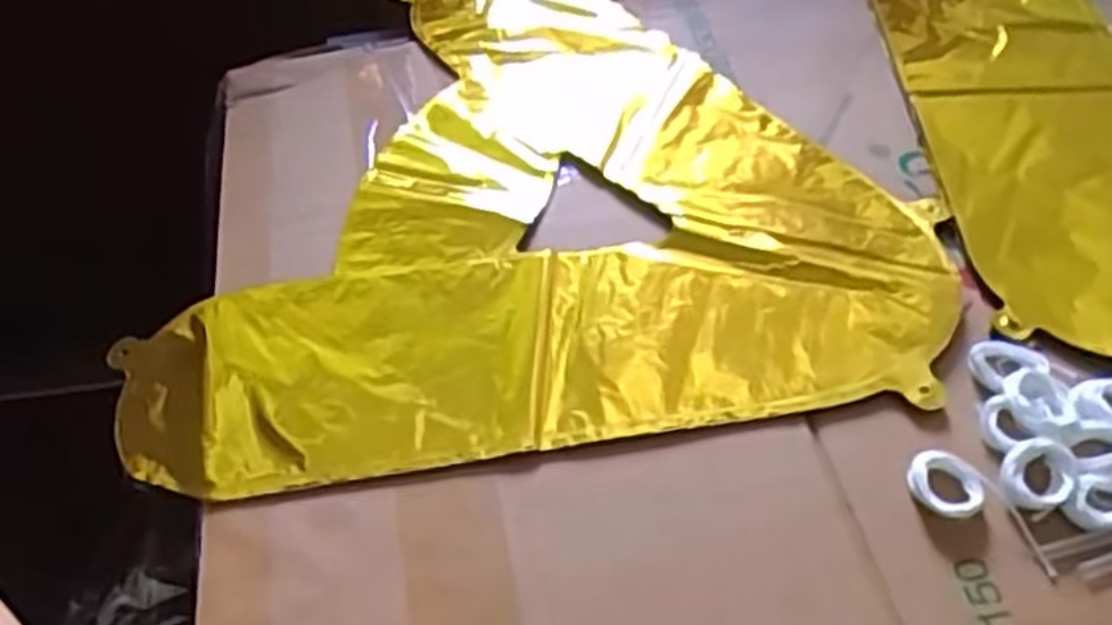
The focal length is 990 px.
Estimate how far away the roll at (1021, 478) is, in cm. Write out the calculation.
Opposite edges: (999, 476), (1074, 476)
Real span: about 2.8 cm
Span in the image = 1074 - 999 = 75 px
Distance = focal length * real span / span in the image = 990 * 2.8 / 75 = 37.0 cm
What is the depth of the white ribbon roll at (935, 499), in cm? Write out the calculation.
Opposite edges: (906, 484), (984, 484)
Real span: about 2.9 cm
Span in the image = 984 - 906 = 78 px
Distance = focal length * real span / span in the image = 990 * 2.9 / 78 = 36.8 cm
